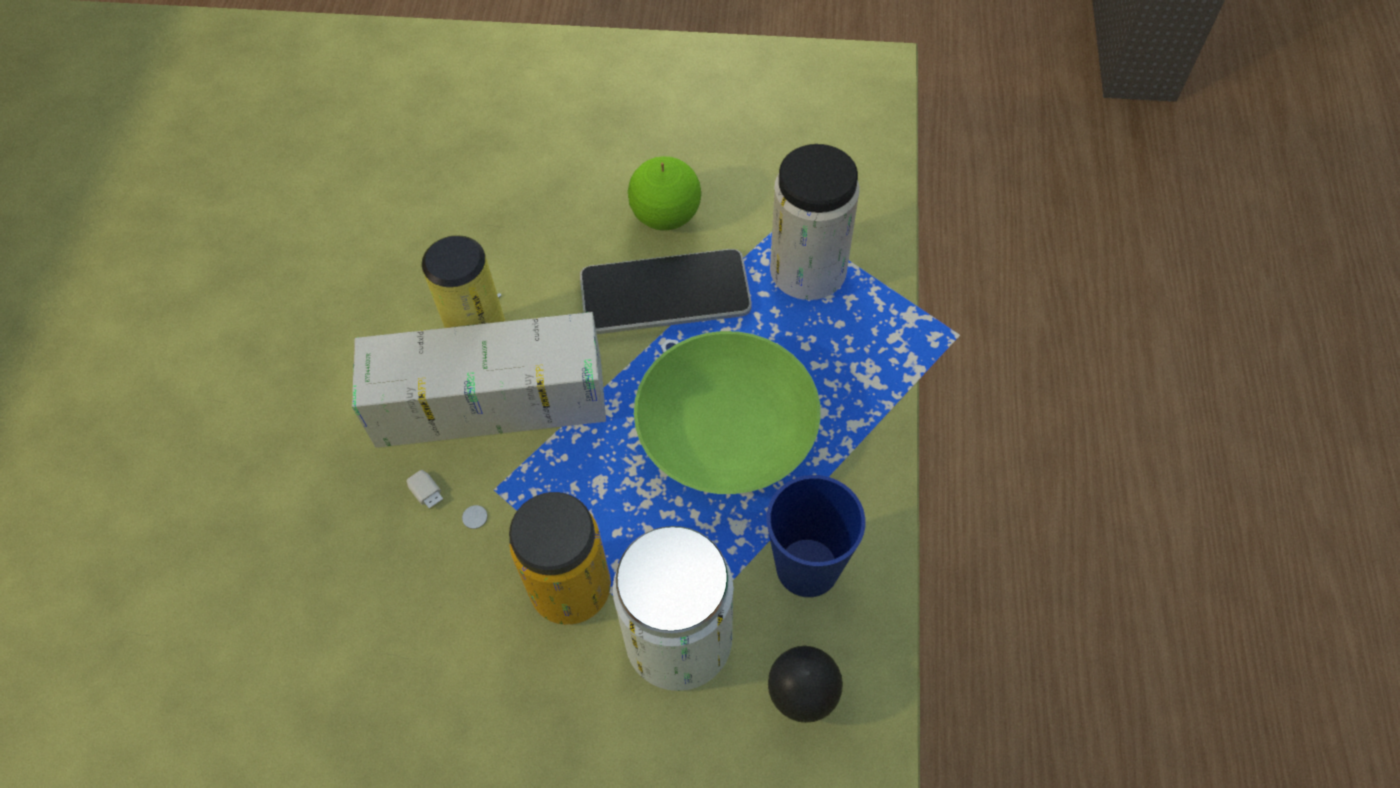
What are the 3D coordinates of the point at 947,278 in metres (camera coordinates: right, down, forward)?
(0.436, -0.203, 1.990)

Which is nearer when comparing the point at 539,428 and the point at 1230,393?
the point at 539,428

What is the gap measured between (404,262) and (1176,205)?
1.519 metres

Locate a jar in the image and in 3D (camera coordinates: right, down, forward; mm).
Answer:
(675, 607), at (-17, 146, 774)

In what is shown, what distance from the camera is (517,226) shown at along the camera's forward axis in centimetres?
111.9

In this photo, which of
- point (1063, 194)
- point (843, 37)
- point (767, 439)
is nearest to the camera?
point (767, 439)

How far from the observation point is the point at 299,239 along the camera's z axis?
3.663ft

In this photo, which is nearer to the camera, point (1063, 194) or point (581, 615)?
point (581, 615)

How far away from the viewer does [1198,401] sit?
6.091 ft

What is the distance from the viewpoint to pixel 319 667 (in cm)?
90.0

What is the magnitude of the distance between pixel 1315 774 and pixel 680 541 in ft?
4.020

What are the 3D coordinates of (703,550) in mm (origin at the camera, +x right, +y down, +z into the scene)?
(2, 110, 795)

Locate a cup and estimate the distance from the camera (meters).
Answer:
(813, 532), 0.932 meters

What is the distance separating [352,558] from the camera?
0.946m

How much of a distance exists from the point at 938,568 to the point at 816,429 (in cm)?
83.7

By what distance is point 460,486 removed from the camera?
978mm

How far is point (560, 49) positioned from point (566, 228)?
24.9 centimetres

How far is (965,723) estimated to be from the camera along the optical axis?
1604 millimetres

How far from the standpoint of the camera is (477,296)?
948 mm
